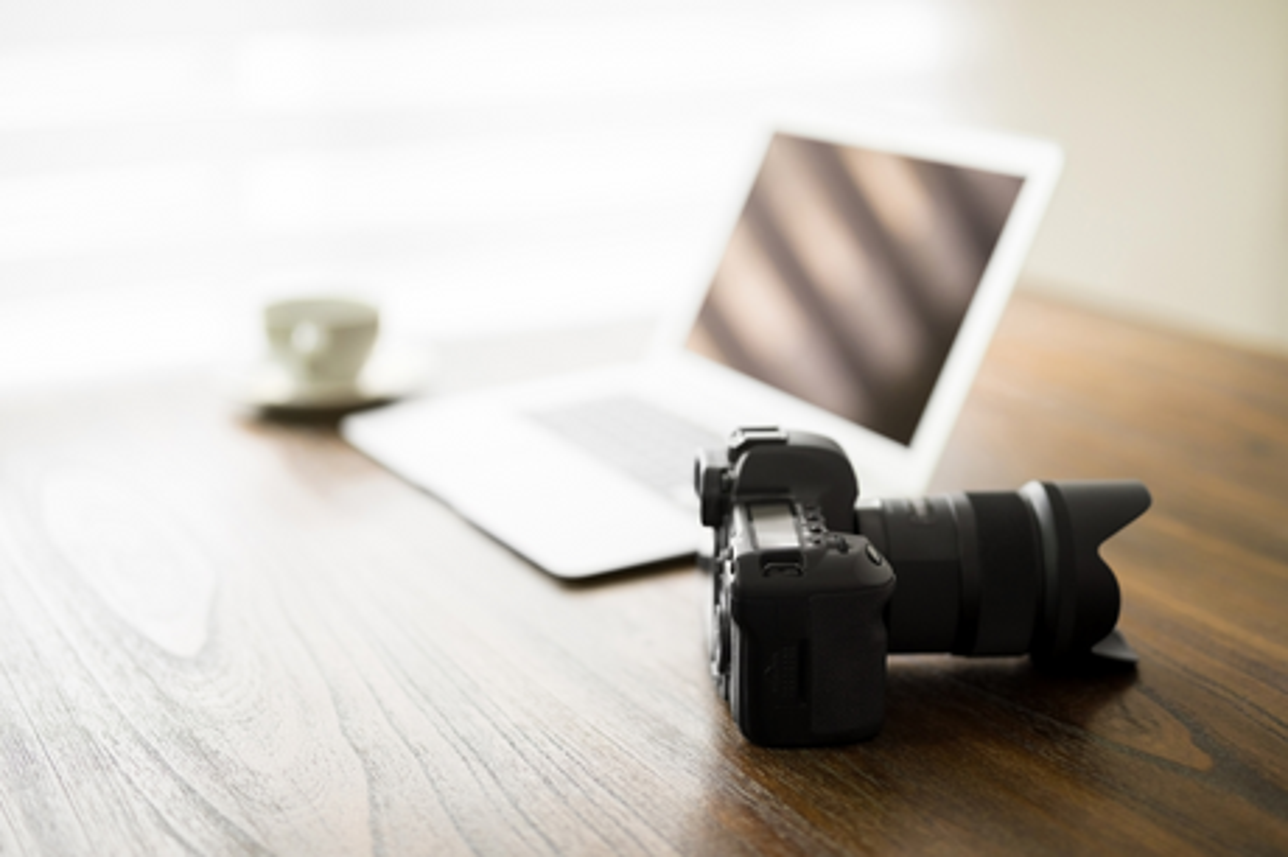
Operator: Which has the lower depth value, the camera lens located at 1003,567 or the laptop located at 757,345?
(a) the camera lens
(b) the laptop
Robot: a
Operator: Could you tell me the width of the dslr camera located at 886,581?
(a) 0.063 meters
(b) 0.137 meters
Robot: b
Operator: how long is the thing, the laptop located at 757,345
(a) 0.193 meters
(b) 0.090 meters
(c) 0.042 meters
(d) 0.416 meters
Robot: d
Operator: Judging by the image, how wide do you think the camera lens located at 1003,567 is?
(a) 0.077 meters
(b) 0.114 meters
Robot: a
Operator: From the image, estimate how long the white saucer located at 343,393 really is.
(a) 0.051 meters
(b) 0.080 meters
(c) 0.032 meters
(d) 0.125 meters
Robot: d
